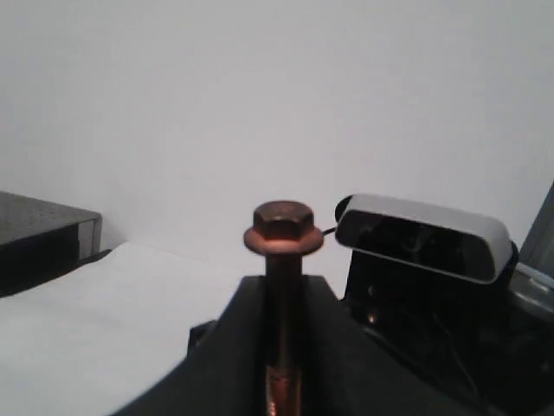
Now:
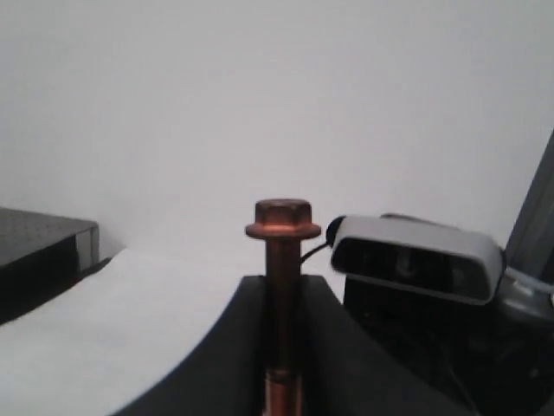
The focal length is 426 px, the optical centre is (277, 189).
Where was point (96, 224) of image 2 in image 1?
[100, 216]
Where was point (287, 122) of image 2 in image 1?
[298, 124]
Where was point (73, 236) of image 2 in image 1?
[75, 224]
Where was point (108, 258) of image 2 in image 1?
[109, 249]
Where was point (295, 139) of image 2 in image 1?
[304, 142]
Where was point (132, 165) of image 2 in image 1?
[140, 157]
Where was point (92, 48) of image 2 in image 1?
[110, 40]
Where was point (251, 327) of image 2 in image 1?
on the gripper
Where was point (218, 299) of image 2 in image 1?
[216, 296]
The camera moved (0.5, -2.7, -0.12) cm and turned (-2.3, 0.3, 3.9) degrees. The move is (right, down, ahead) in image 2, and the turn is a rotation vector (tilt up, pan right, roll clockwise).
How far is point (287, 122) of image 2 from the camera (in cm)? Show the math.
Match in image 1: (298, 124)
Lens distortion: small
Corrected for the turn = (298, 124) rotated by (2.3, -0.3, -3.9) degrees = (291, 105)
Shift in y = 105 - 122 = -17 px
Pixels from centre = 105 - 189 = -84 px
Depth = (focal length · move down - pixels from centre · move ahead) / shift = (426 · (-2.7) - (-84) · (-0.12)) / (-17) = (-1150.2 - 10.08) / (-17) = -1160.28 / (-17) = 68.3 cm
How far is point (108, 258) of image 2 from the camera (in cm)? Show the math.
Match in image 1: (109, 249)
Lens distortion: small
Corrected for the turn = (109, 249) rotated by (2.3, -0.3, -3.9) degrees = (111, 243)
Shift in y = 243 - 258 = -15 px
Pixels from centre = 243 - 189 = 54 px
Depth = (focal length · move down - pixels from centre · move ahead) / shift = (426 · (-2.7) - 54 · (-0.12)) / (-15) = (-1150.2 - (-6.48)) / (-15) = -1143.72 / (-15) = 76.2 cm
